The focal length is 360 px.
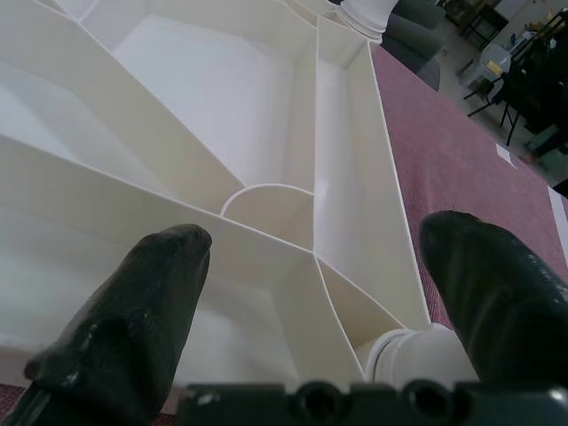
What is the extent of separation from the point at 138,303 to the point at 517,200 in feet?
1.41

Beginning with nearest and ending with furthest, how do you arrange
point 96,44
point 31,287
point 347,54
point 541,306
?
point 541,306 < point 31,287 < point 96,44 < point 347,54

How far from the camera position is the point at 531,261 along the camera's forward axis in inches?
2.71

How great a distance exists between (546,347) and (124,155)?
0.488 ft

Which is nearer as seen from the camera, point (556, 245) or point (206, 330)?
point (206, 330)

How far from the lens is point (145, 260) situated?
0.07 m

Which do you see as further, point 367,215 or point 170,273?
point 367,215

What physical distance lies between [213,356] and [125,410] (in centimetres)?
5.8

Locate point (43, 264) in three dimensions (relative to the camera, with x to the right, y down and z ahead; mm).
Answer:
(-75, 18, 112)

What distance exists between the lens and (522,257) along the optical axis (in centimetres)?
6.9

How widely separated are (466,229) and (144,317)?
71 mm

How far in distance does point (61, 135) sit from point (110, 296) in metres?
0.11

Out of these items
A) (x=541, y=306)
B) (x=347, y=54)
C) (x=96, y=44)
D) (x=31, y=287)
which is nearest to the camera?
(x=541, y=306)

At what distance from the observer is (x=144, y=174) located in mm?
148

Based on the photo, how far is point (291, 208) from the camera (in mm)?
150

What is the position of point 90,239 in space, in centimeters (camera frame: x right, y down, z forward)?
(-6.5, 1.1, 12.1)

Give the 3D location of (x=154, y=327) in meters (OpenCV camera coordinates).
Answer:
(-0.023, 0.022, 0.064)

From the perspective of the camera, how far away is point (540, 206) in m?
0.41

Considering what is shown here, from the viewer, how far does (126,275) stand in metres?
0.07

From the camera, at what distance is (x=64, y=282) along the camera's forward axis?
111 mm

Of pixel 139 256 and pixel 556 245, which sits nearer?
pixel 139 256

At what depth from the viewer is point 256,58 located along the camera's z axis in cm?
26.9
